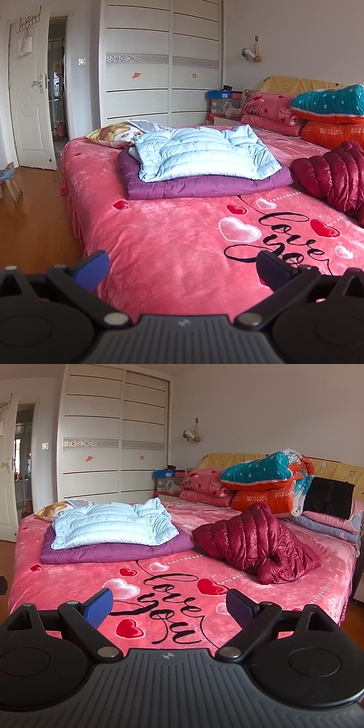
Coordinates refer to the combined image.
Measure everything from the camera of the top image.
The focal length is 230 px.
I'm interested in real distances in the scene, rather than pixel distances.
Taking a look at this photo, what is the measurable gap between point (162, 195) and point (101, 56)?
2149mm

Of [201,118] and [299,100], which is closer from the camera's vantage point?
[299,100]

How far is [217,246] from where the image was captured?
1.409 feet

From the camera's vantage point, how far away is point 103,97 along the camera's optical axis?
87.55 inches

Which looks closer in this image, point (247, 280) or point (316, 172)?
point (247, 280)

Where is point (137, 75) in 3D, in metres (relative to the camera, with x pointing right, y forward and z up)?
(-0.499, 2.335, 1.199)

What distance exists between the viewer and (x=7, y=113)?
1.99 m

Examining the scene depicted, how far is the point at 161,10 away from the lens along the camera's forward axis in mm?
2164

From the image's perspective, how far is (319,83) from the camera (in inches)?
68.87

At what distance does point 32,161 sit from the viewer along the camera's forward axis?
7.183 feet

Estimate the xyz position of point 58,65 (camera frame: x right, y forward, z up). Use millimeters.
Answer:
(-1517, 2267, 1480)

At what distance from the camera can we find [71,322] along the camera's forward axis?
0.168 feet

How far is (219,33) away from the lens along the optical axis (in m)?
2.67

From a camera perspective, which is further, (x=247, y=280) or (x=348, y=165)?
(x=348, y=165)

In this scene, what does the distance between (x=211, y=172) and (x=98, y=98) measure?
2076 mm

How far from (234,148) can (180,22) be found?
2536 millimetres

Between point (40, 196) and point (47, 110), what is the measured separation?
91.6 cm

